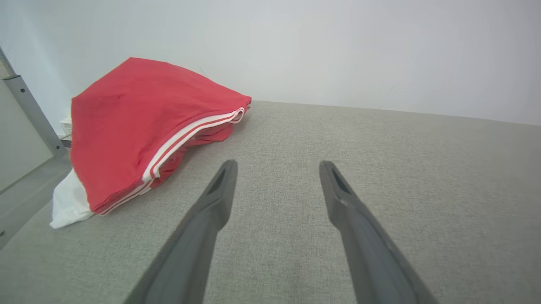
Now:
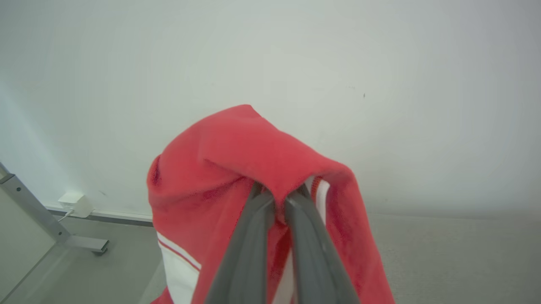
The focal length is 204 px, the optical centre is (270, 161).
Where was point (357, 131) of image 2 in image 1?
[365, 13]
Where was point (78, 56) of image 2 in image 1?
out of view
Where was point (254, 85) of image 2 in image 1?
out of view
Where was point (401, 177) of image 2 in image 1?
[412, 74]
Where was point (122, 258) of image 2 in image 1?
hidden
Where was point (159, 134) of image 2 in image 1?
[178, 23]
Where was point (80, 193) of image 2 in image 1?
hidden
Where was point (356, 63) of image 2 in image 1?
out of view
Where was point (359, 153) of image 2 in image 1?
[367, 41]
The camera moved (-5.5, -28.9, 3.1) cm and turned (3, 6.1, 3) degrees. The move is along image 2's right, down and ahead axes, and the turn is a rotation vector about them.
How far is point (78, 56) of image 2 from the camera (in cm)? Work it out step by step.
Match in image 1: out of view, so can't triangulate
Estimated depth ≈ 43.2 cm
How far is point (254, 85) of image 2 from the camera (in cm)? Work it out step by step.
Match in image 1: out of view, so can't triangulate
Estimated depth ≈ 46.8 cm
